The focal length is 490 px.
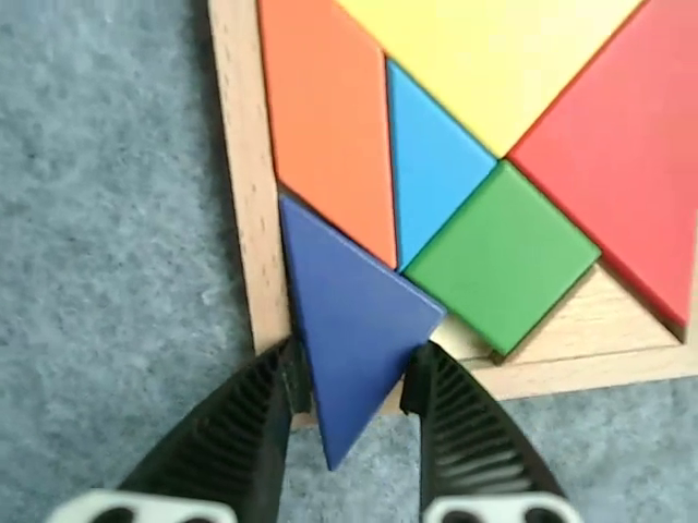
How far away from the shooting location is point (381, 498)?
0.139 m

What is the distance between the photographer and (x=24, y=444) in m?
0.124

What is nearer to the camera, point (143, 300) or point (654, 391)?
point (143, 300)

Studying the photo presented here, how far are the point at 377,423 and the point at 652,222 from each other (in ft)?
0.281

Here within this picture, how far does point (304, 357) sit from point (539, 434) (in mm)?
73

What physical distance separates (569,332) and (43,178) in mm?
129

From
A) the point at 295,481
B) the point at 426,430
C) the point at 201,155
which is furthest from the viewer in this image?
the point at 295,481

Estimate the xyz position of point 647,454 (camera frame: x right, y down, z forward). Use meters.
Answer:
(0.084, 0.057, 0.145)

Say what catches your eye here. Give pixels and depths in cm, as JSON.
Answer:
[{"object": "blue triangle", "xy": [354, 306], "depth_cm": 11.1}, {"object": "green square", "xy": [502, 256], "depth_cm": 11.6}, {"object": "tray", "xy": [235, 162], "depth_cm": 10.5}]

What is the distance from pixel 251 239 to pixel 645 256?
9.5 centimetres

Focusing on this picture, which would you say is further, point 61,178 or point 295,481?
point 295,481

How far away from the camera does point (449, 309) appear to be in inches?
4.70

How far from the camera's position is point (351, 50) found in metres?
0.101

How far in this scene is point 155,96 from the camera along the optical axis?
10.8 cm

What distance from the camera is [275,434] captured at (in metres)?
0.096

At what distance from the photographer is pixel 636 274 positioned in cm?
12.2

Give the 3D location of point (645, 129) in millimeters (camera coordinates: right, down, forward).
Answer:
(64, -30, 112)

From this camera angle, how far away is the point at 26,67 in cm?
10.3
